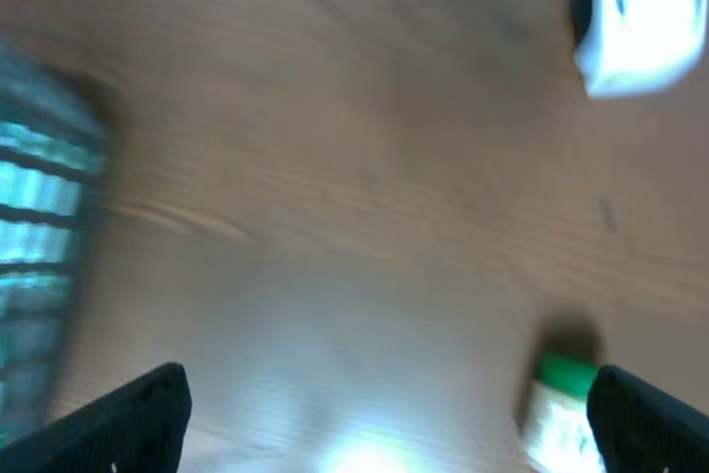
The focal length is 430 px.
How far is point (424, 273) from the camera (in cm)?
39.3
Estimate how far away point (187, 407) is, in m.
0.10
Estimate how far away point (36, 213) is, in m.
0.31
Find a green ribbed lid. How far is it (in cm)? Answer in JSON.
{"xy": [567, 375], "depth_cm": 33.9}
